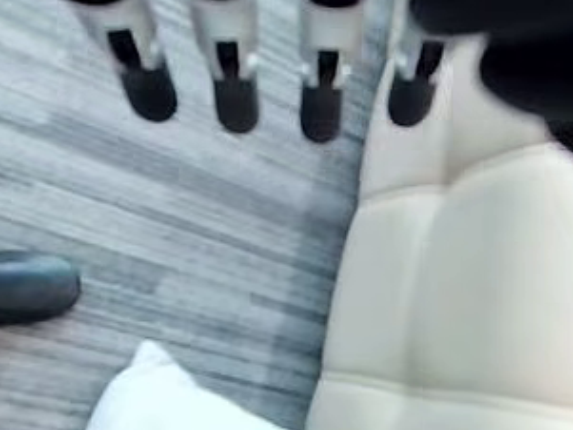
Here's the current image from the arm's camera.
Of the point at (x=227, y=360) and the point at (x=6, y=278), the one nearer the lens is the point at (x=6, y=278).
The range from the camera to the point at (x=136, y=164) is 25.2 inches.
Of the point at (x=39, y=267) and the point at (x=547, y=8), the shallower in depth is the point at (x=547, y=8).
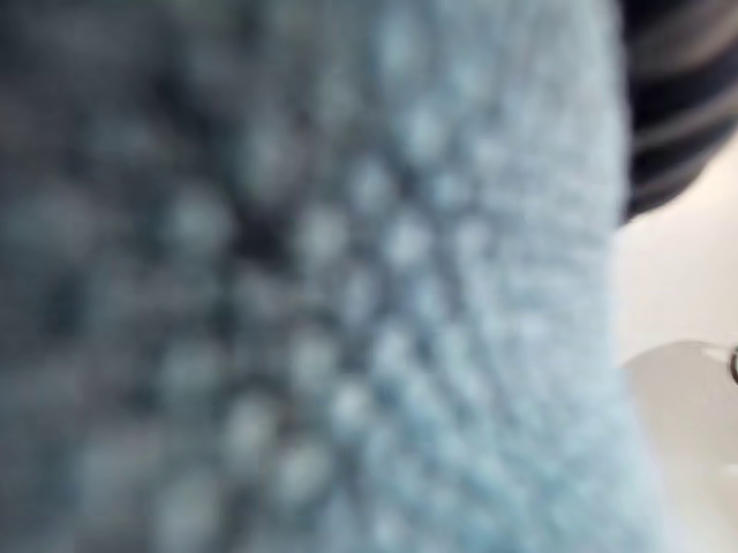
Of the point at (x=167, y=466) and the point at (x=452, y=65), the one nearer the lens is the point at (x=167, y=466).
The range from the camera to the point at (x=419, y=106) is 2.6 inches.
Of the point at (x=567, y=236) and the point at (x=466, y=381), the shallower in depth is the point at (x=466, y=381).
